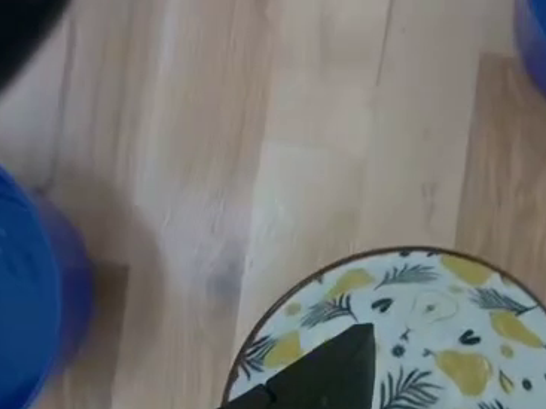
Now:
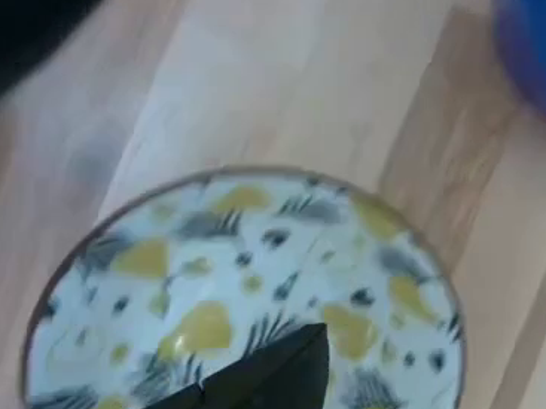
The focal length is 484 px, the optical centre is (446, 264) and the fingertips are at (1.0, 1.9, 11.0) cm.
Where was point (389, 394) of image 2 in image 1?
out of view
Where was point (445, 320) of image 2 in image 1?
out of view
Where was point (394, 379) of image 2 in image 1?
[518, 405]
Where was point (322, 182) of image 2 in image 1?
[411, 253]
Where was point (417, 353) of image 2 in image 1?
[533, 377]
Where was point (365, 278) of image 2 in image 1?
[468, 320]
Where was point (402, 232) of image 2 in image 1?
[492, 275]
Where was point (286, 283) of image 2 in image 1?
[400, 341]
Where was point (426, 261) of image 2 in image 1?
[520, 294]
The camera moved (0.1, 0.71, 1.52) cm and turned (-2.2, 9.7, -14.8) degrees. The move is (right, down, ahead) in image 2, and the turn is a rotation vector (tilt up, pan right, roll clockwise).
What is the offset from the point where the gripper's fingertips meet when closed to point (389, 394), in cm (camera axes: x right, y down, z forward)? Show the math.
In image 1: out of view, so can't triangulate
Depth ≈ 17.5 cm
Right of the camera = (x - centre x) · depth / focal length = (389 - 446) · 17.5 / 484 = -2.1 cm
Down from the camera = (y - centre y) · depth / focal length = (394 - 264) · 17.5 / 484 = 4.7 cm
From the fingertips = (right, down, depth) - fingertips = (-2.1, 4.7, 17.5) - (1.0, 1.9, 11.0) = (-3.1, 2.8, 6.5) cm
Between the fingers? no
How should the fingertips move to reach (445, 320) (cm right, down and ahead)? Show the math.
In image 1: out of view, so can't triangulate
Depth ≈ 16.2 cm
Right of the camera = (x - centre x) · depth / focal length = (445 - 446) · 16.2 / 484 = 0.0 cm
Down from the camera = (y - centre y) · depth / focal length = (320 - 264) · 16.2 / 484 = 1.9 cm
From the fingertips = (right, down, depth) - fingertips = (0.0, 1.9, 16.2) - (1.0, 1.9, 11.0) = (-1.0, 0.0, 5.2) cm
Between the fingers? no
